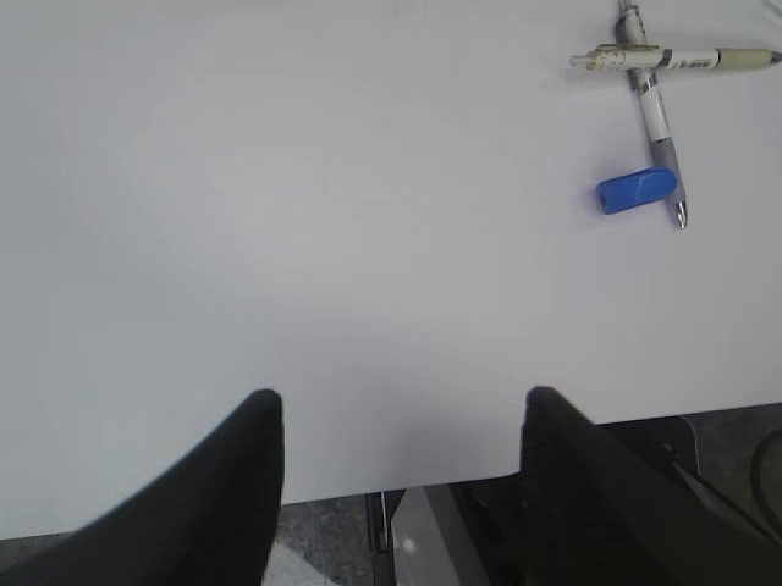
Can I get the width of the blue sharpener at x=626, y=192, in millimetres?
18 millimetres.
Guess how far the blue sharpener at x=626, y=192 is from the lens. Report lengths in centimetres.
34.2 centimetres.
